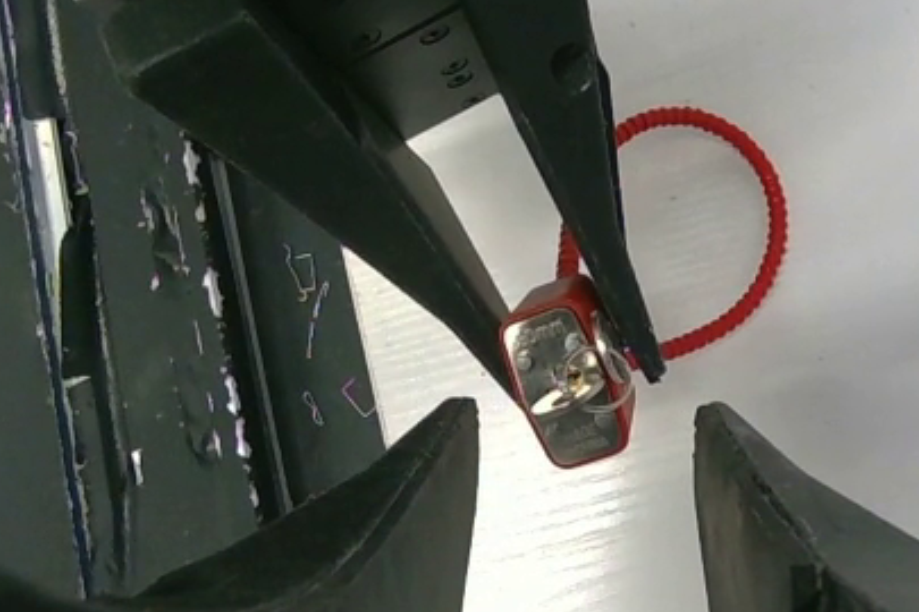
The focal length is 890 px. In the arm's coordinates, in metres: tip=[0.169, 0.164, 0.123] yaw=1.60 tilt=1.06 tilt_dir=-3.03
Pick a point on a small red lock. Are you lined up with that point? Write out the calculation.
Small red lock: at (572, 384)
Where the gripper would land if lowered vertically: (602, 430)
Gap right in the image ≈ -0.005 m
Gap up in the image ≈ 0.008 m
Image right, in the arm's axes = (cos(yaw), sin(yaw)) = (cos(1.60), sin(1.60)) = (-0.029, 1.000)
Image up, in the arm's axes = (-sin(yaw), cos(yaw)) = (-1.000, -0.029)
Move = gap right × image right + gap up × image up = -0.005 × (-0.029, 1.000) + 0.008 × (-1.000, -0.029) = (-0.008, -0.005) m
Goal = tip + move = (0.169, 0.164) + (-0.008, -0.005) = (0.161, 0.159) m
Length of the move = √((-0.008)² + (-0.005)²) = 0.009 m
Lined up (within 0.02 m)? 0.009 < 0.02, so yes
